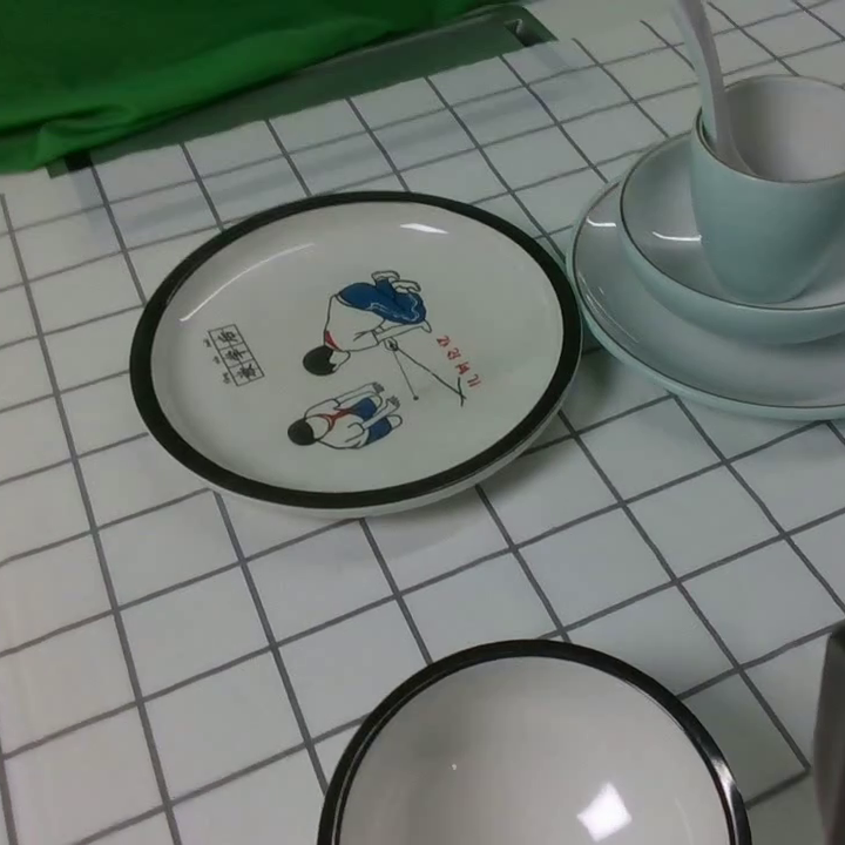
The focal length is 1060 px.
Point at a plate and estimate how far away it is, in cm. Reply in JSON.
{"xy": [356, 347], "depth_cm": 46.6}
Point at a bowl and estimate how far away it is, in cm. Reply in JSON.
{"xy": [527, 747], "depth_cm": 32.4}
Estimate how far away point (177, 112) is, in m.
0.588
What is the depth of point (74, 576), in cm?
39.9
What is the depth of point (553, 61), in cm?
62.3
